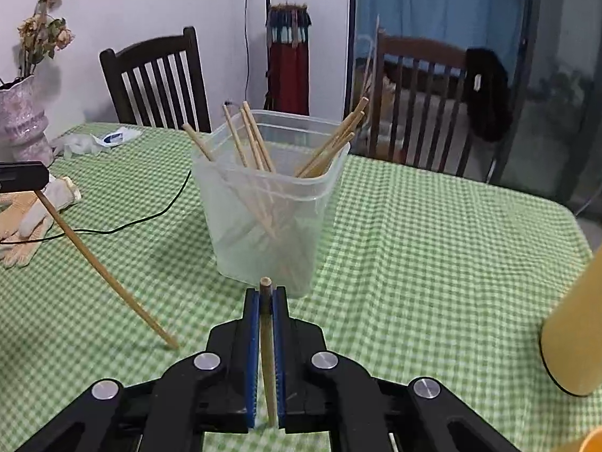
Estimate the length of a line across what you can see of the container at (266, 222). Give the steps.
Actual size ≈ 21.9 cm
Edges: (243, 281), (278, 112)
Apparent size = √((278 − 243)² + (281 − 112)²) = 173 px
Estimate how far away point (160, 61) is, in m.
0.981
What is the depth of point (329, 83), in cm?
184.0
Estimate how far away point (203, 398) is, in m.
0.066
